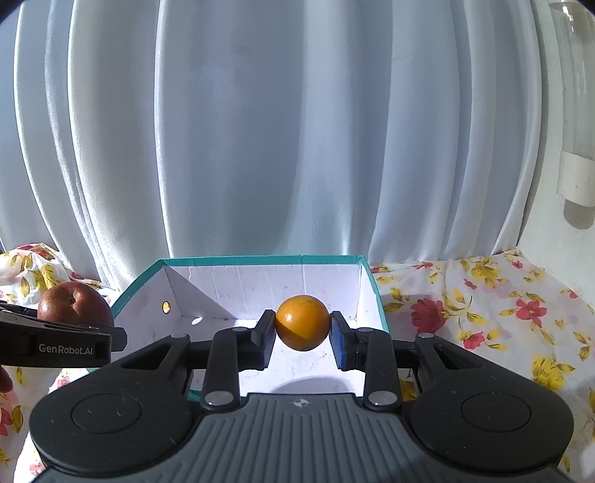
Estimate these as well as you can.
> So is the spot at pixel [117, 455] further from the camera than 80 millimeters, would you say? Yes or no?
No
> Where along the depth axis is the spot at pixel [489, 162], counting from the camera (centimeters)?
40.9 centimeters
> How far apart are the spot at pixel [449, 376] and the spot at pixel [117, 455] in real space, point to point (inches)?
3.1 inches
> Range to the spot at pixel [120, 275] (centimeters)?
44.0 centimeters
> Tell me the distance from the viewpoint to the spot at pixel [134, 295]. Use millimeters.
306 millimeters
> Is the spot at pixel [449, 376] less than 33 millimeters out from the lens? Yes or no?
No
